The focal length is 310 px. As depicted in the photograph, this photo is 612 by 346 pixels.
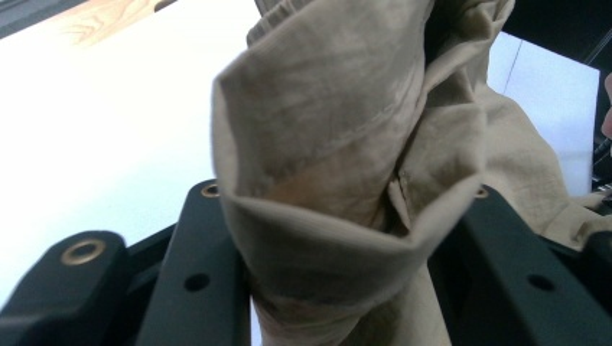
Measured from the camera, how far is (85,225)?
221mm

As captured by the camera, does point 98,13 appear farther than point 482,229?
Yes

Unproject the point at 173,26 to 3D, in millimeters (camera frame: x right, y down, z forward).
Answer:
(-150, -166, 352)

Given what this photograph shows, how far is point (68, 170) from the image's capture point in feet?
0.79

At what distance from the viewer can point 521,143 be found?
0.25m

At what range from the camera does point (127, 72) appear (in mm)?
305

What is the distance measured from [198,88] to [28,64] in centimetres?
17.3

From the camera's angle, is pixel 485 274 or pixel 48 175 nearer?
pixel 485 274

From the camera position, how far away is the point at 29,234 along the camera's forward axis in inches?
8.38

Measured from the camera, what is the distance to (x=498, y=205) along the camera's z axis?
0.251ft

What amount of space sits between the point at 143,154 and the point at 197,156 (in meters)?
0.04

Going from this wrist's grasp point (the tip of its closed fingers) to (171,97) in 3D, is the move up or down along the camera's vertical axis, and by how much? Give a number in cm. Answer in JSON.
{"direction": "up", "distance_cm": 6.8}

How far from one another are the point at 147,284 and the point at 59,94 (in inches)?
11.79

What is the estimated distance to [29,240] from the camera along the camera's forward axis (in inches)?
8.31

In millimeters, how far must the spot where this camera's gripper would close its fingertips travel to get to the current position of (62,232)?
211

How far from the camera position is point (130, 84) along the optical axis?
11.73 inches

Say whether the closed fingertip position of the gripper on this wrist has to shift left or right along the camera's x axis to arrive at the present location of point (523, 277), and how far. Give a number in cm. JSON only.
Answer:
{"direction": "right", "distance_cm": 3.4}

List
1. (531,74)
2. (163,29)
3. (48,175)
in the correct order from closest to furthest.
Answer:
(48,175) < (163,29) < (531,74)

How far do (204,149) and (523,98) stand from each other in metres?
0.37

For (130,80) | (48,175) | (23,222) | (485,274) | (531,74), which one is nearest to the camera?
(485,274)

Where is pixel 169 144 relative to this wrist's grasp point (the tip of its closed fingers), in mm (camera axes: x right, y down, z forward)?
(-122, -20, 161)

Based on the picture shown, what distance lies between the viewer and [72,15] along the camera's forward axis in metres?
0.36

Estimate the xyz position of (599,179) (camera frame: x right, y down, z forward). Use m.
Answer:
(0.305, 0.006, 0.323)

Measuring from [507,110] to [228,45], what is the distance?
0.29 m

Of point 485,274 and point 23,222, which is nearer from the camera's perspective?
point 485,274

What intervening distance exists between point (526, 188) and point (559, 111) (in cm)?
20.1

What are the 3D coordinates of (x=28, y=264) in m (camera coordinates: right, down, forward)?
(-0.182, 0.060, 0.203)
